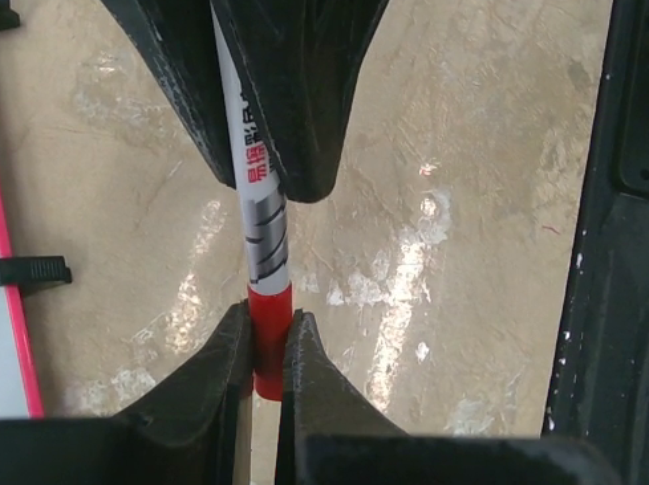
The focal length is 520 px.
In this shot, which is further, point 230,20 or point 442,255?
point 442,255

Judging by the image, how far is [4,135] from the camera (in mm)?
273

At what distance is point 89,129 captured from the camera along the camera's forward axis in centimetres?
27.8

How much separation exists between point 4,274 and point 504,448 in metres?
0.249

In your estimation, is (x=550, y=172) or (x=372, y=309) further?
(x=550, y=172)

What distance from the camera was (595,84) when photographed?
0.316 m

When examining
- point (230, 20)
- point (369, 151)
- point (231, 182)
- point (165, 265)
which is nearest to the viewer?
point (230, 20)

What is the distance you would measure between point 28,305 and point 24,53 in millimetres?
142

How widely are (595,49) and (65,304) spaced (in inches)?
13.40

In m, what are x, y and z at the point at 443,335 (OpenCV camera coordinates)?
(0.063, 0.050, 0.280)

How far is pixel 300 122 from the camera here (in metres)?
0.088

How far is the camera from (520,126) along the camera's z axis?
0.305 metres

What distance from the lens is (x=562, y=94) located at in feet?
1.024

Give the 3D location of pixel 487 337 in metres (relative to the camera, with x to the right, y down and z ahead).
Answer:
(0.087, 0.051, 0.282)

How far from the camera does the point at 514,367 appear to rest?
0.281 meters

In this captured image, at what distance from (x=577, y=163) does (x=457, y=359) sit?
13.6 cm

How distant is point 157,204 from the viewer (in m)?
0.275

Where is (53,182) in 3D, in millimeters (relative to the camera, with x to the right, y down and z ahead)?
(-146, -33, 271)

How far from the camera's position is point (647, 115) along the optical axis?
303 millimetres

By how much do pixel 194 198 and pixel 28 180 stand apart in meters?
0.090

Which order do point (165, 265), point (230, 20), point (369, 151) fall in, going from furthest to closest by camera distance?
point (369, 151) > point (165, 265) > point (230, 20)

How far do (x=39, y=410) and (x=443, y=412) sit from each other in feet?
0.647

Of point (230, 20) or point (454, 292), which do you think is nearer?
point (230, 20)
